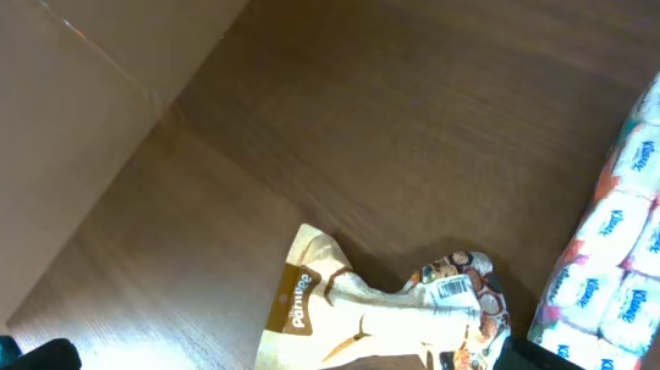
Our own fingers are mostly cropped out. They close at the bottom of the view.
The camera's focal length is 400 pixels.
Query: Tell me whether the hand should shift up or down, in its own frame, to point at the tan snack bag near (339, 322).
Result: down
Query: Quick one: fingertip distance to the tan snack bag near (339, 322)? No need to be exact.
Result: about 274 millimetres
